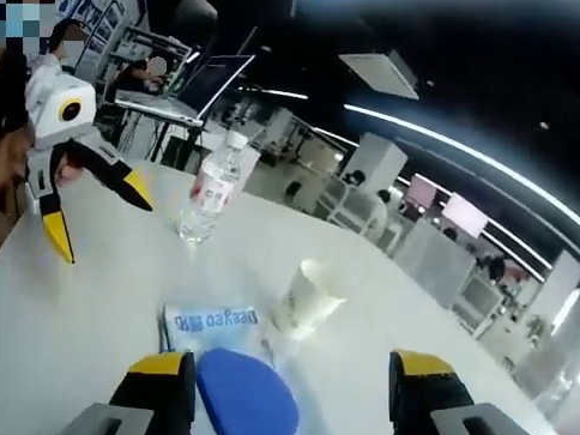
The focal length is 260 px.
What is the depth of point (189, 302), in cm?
26.5
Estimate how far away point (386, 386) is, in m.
0.30
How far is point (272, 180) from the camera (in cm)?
491.6
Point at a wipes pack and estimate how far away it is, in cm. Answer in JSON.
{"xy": [241, 399], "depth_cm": 17.3}
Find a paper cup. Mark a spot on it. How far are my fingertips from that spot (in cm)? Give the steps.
Where the fingertips would meet: at (310, 345), depth ≈ 12.8 cm
Paper cup: at (309, 296), depth ≈ 27.4 cm
Forward = object depth − fingertip depth = 27.4 − 12.8 = 14.6 cm
Right of the fingertips ≈ 1.1 cm
Down from the fingertips ≈ 0.5 cm
Distance = √(forward² + right² + down²) = √(14.6² + 1.1² + 0.5²) = 14.6 cm
